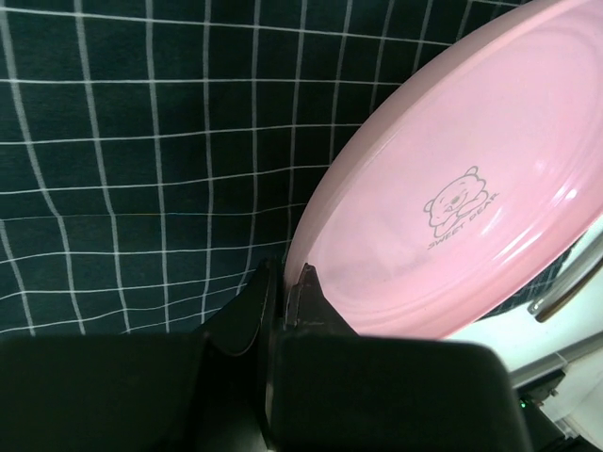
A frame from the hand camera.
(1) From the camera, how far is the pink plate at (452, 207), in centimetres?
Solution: 17.8 cm
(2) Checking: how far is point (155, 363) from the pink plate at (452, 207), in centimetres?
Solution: 17.0 cm
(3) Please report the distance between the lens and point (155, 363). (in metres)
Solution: 0.033 m
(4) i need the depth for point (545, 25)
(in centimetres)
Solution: 11.5 cm
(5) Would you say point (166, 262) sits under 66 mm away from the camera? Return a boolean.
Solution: false
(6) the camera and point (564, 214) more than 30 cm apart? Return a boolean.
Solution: false
